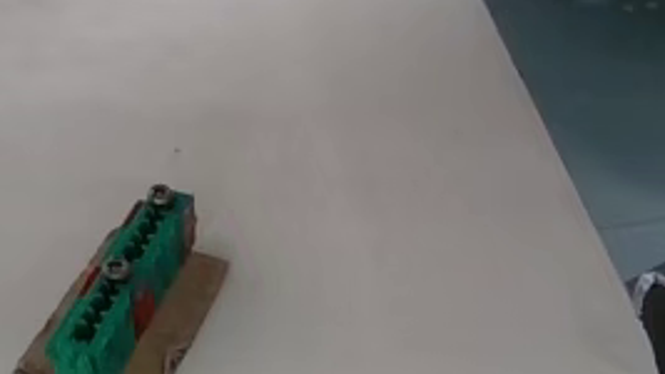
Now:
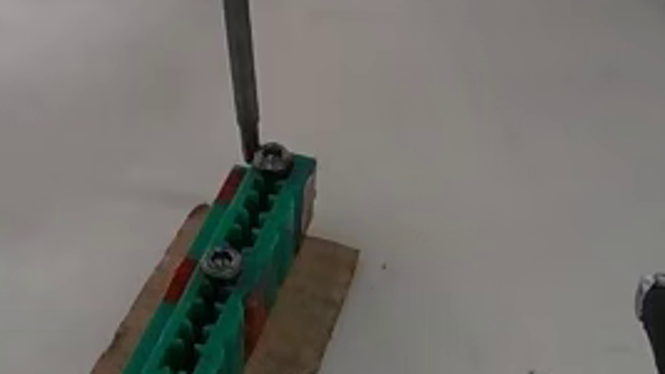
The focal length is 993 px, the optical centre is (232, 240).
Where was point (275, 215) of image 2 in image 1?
[158, 236]
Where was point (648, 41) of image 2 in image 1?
[494, 115]
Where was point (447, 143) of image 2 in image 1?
[317, 190]
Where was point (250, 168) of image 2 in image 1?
[145, 201]
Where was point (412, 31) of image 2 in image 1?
[310, 101]
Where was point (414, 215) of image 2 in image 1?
[281, 243]
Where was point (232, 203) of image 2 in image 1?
[130, 226]
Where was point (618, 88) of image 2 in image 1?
[460, 152]
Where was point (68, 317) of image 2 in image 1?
[19, 305]
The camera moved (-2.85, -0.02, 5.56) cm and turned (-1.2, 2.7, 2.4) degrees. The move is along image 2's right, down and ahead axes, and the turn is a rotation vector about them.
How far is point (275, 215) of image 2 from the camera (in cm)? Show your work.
Same point in image 1: (158, 236)
Lens distortion: small
Without the rotation = (158, 236) rotated by (1.2, -2.7, -2.4) degrees = (110, 219)
Parallax in x = 110 − 275 = -165 px
Pixels from centre = 110 − 232 = -122 px
Depth = (focal length × move right − pixels from centre × move ahead) ÷ parallax = (993 × (-2.85) − (-122) × 5.56) ÷ (-165) = (-2830.05 − (-678.32)) ÷ (-165) = -2151.73 ÷ (-165) = 13.0 cm
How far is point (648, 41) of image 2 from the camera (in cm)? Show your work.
Same point in image 1: (494, 115)
Lens distortion: small
Without the rotation = (494, 115) rotated by (1.2, -2.7, -2.4) degrees = (439, 86)
Parallax in x = 439 − 648 = -209 px
Pixels from centre = 439 − 232 = 207 px
Depth = (focal length × move right − pixels from centre × move ahead) ÷ parallax = (993 × (-2.85) − 207 × 5.56) ÷ (-209) = (-2830.05 − 1150.92) ÷ (-209) = -3980.97 ÷ (-209) = 19.0 cm
